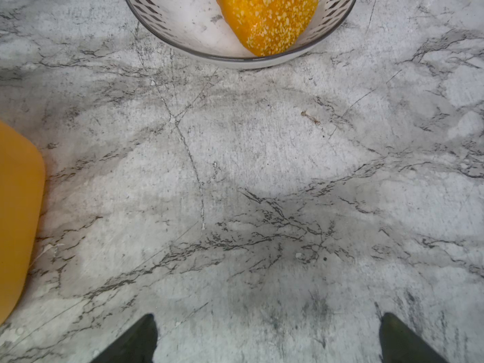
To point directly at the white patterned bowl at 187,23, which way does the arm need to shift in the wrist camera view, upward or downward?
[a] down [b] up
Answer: [b] up
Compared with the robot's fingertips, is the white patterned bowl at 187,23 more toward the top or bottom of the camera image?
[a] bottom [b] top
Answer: [b] top
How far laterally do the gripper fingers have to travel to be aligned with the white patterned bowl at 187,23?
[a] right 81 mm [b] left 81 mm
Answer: [b] left 81 mm
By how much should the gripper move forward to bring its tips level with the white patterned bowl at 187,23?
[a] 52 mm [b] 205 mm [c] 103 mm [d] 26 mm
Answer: [b] 205 mm
